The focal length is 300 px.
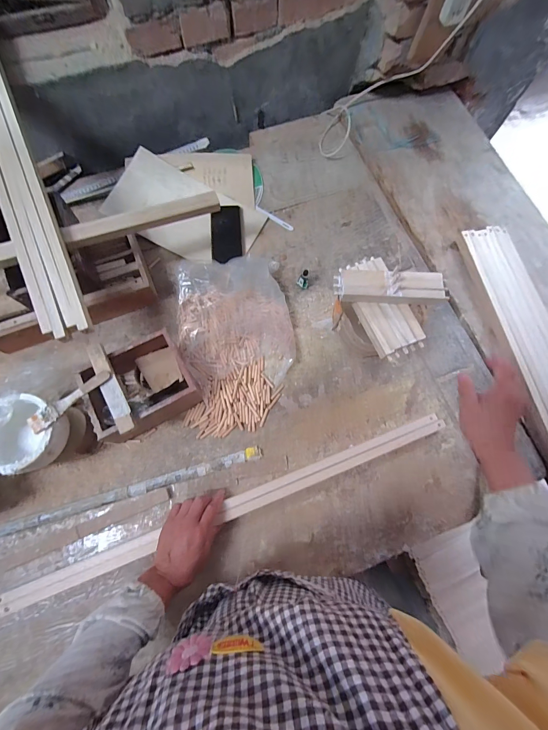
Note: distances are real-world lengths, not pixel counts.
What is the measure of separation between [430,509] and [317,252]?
610 millimetres

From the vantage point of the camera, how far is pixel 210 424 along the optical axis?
58.2 cm

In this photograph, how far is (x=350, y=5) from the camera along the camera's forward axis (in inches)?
28.13

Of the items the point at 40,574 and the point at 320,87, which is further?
the point at 320,87

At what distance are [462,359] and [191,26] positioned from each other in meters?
0.92

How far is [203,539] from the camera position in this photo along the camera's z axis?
1.519 ft

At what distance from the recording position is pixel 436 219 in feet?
2.55

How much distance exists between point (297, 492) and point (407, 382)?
32.5cm

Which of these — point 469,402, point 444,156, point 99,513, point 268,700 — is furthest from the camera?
point 444,156

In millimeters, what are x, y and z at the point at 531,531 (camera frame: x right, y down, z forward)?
(301, 197, 345)

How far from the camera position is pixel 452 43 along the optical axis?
78.6cm

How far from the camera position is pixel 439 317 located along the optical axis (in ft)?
2.29

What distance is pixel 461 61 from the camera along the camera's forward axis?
82.6 cm

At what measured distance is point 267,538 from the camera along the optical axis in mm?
526

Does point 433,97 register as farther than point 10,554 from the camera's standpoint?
Yes

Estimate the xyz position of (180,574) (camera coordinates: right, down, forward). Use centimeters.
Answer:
(-14.2, 31.9, 43.0)

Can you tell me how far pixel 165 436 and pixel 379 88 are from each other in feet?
3.42

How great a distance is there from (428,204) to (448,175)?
0.12 metres

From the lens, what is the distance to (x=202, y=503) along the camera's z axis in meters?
0.49

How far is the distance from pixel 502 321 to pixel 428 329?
15.6 cm

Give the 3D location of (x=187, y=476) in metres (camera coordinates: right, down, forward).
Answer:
(-0.165, 0.216, 0.550)

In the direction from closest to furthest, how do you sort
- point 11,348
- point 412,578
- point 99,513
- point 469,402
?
point 469,402 < point 99,513 < point 11,348 < point 412,578
